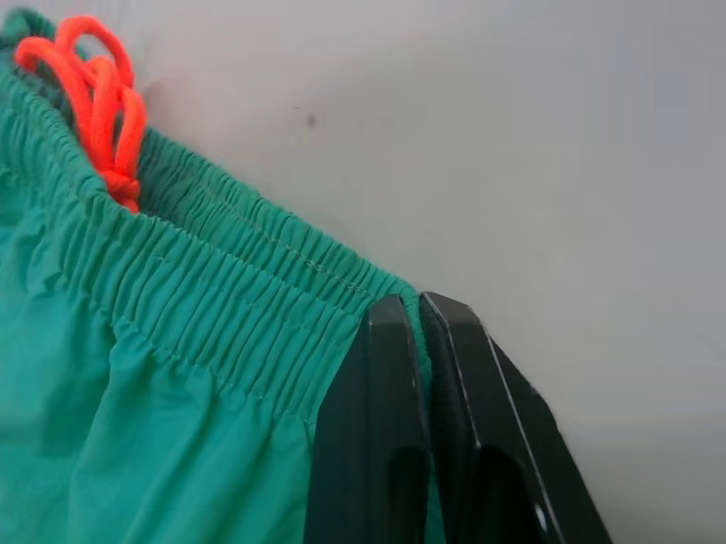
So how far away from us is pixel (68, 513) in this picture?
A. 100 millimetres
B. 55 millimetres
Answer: A.
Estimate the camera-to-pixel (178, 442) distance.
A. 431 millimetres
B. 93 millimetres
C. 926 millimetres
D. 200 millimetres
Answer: B.
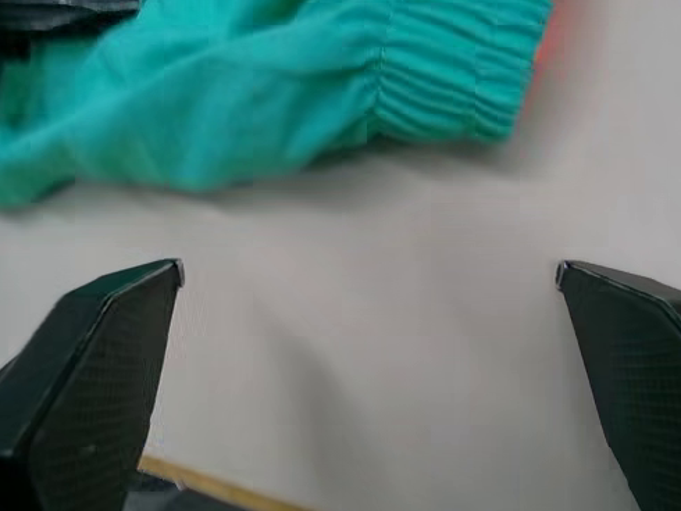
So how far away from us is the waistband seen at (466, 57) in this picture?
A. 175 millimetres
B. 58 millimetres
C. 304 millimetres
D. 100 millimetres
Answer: D.
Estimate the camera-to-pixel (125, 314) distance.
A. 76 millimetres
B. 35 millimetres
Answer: A.
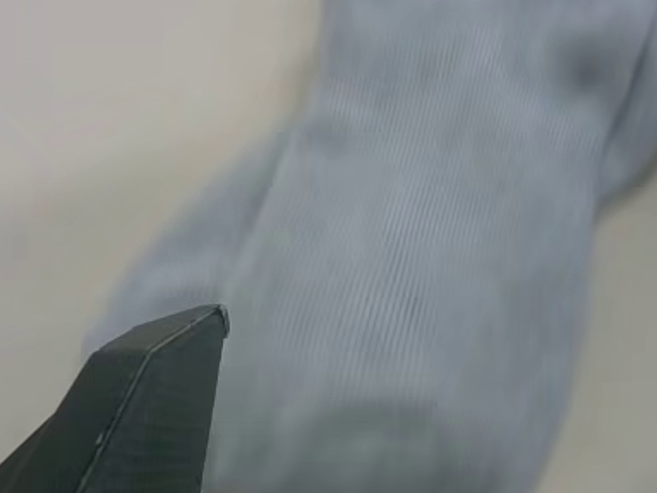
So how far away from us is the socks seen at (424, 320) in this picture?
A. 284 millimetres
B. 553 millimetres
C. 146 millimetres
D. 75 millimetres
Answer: C.
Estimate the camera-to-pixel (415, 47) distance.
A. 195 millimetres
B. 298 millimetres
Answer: A.
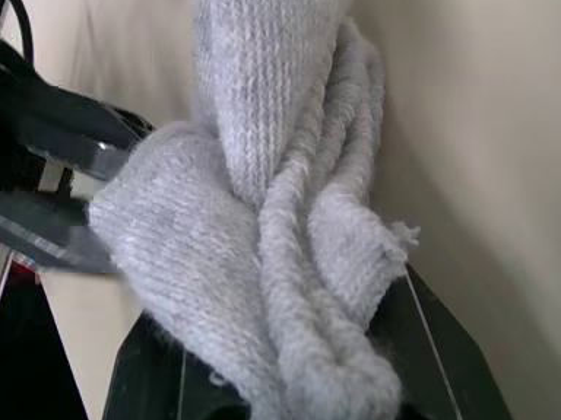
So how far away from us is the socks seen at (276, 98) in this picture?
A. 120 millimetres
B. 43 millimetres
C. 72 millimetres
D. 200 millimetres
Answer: C.
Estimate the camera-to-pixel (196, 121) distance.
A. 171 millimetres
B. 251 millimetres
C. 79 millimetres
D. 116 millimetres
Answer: C.
